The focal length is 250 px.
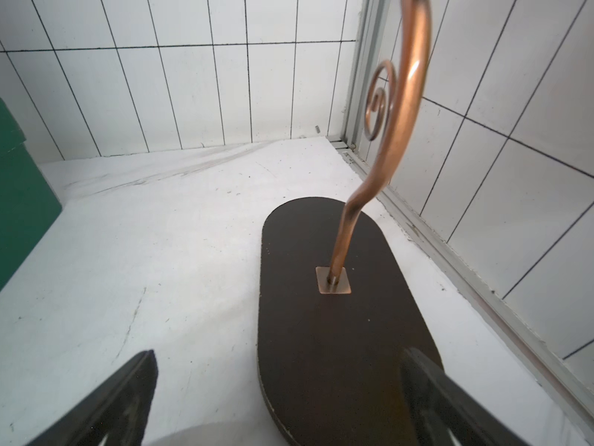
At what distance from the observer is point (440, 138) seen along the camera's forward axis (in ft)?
1.032

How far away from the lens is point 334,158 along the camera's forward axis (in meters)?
0.412

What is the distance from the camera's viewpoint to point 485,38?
25.4 centimetres

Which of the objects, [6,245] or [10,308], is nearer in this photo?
[10,308]

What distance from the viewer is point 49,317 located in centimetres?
18.5

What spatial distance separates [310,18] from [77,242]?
0.420 m

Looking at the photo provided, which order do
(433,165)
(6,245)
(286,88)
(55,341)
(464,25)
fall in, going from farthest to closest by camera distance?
(286,88) > (433,165) > (464,25) > (6,245) > (55,341)

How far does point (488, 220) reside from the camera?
0.271m

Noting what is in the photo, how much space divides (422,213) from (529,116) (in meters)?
0.143

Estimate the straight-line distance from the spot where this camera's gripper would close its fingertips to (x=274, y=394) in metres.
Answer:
0.068

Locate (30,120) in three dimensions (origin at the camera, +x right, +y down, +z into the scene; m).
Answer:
(-0.407, -0.147, 0.347)

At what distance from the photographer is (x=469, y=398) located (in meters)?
0.073

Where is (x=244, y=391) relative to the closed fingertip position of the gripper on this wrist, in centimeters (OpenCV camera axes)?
(-2.8, 5.3, 6.7)

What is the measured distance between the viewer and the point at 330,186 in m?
0.353

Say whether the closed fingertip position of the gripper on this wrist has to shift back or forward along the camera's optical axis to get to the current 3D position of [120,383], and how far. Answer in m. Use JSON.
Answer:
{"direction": "back", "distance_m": 0.022}

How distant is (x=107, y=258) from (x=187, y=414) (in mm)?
165

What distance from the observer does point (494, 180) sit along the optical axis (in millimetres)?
262

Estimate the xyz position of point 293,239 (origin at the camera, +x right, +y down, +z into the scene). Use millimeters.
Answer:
(-5, 15, 242)

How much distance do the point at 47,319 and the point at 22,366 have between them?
0.111 ft

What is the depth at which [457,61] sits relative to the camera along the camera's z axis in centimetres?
28.1

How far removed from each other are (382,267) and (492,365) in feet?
0.307

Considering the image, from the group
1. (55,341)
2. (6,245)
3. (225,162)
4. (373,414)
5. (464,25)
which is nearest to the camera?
(373,414)

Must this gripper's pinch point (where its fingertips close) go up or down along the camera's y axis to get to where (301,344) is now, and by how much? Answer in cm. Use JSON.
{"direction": "down", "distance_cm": 2.6}

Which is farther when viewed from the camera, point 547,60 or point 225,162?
point 225,162

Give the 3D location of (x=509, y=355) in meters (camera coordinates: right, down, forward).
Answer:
(0.155, 0.090, 0.197)

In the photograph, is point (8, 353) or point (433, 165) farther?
point (433, 165)

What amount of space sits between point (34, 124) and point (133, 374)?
48.2cm
